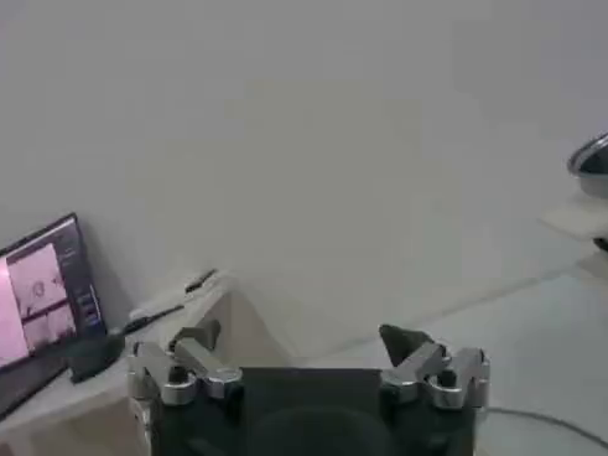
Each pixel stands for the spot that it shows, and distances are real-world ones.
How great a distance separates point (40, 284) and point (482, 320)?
828 mm

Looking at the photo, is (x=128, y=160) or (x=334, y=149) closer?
(x=334, y=149)

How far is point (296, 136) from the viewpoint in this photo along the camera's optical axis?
696 millimetres

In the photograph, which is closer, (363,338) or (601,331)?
(601,331)

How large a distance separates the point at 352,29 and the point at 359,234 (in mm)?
331

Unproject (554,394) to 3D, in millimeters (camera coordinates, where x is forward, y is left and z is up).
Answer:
(446, -265, -177)

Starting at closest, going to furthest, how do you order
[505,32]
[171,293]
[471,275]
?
[505,32] < [471,275] < [171,293]

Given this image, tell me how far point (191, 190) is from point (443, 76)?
0.466m

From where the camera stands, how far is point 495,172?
2.156ft

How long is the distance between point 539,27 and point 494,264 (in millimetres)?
358

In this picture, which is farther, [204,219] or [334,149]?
[204,219]

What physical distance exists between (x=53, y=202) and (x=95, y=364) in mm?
427

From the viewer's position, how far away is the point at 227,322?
781 mm

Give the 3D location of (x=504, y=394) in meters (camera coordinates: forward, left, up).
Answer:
(0.478, -0.229, -0.191)

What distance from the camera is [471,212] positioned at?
0.676 m

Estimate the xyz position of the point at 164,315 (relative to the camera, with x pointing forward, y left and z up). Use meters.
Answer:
(0.668, 0.234, -0.146)

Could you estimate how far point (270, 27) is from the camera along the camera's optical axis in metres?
0.663

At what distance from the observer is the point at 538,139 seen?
637 millimetres

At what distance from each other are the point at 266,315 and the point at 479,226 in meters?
0.405

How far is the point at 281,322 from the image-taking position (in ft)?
2.528

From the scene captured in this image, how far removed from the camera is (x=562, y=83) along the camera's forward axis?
2.015ft

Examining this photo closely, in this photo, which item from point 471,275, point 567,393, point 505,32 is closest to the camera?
point 567,393

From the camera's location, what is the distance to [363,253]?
28.31 inches
